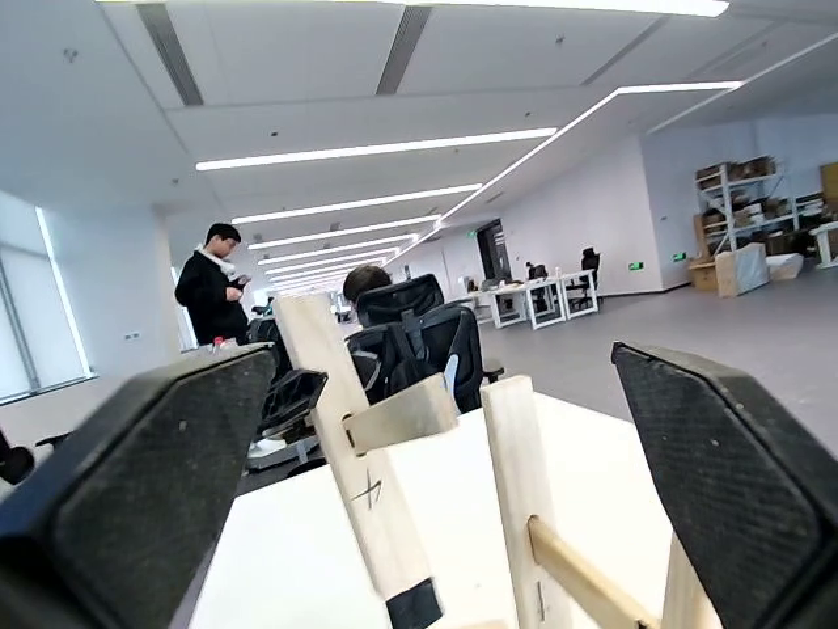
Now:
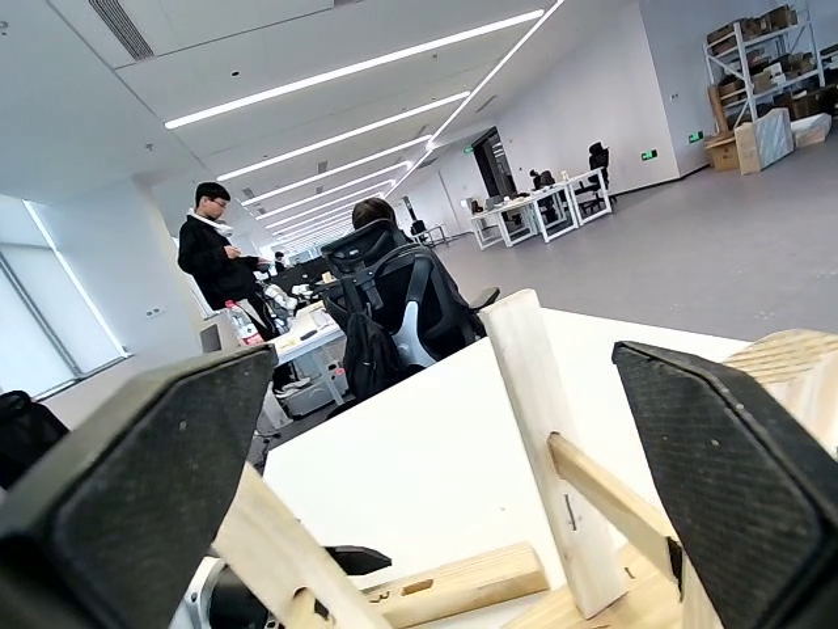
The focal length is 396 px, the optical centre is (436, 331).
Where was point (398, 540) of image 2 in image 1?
[367, 606]
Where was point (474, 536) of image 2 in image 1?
[447, 611]
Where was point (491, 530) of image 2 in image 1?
[465, 606]
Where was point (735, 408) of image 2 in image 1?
on the gripper
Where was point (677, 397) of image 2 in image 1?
on the gripper
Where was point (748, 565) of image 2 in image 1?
on the gripper
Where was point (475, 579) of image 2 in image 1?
out of view
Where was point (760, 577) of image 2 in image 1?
on the gripper
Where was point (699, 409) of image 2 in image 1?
on the gripper
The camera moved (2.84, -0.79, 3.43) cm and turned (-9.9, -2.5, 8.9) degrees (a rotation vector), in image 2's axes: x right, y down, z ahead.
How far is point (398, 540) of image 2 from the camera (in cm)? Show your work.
Match in image 1: (367, 606)
Lens distortion: small
Without the rotation = (367, 606) rotated by (9.9, 2.5, -8.9) degrees = (424, 519)
Parallax in x = 424 − 398 = 26 px
Pixels from centre = 424 − 436 = -12 px
Depth = (focal length × move right − pixels from centre × move ahead) ÷ parallax = (396 × 2.84 − (-12) × 3.43) ÷ 26 = (1124.64 − (-41.16)) ÷ 26 = 1165.8 ÷ 26 = 44.8 cm
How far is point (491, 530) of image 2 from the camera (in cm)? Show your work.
Match in image 1: (465, 606)
Lens distortion: small
Without the rotation = (465, 606) rotated by (9.9, 2.5, -8.9) degrees = (512, 508)
Parallax in y = 508 − 530 = -22 px
Pixels from centre = 508 − 331 = 177 px
Depth = (focal length × move down − pixels from centre × move ahead) ÷ parallax = (396 × (-0.79) − 177 × 3.43) ÷ (-22) = (-312.84 − 607.11) ÷ (-22) = -919.95 ÷ (-22) = 41.8 cm
